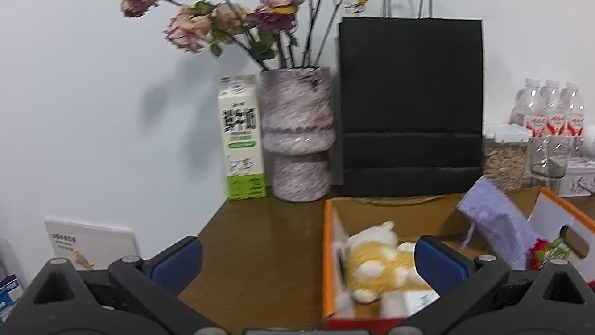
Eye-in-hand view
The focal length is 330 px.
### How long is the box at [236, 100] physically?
roughly 0.234m

